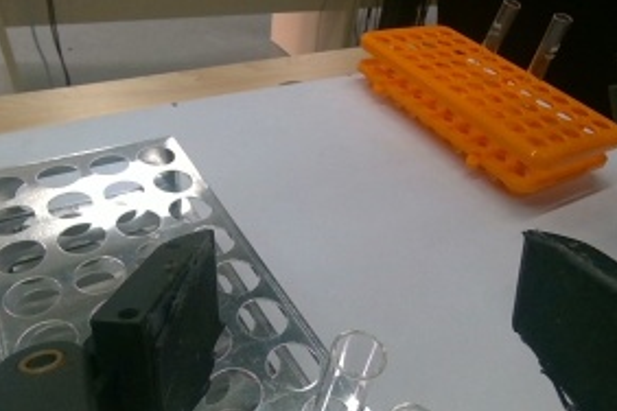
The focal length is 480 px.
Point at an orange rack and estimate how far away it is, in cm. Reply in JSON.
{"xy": [526, 134], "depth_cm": 37.6}
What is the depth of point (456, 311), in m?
0.296
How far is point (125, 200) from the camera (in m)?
0.216
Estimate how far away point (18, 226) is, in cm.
19.7
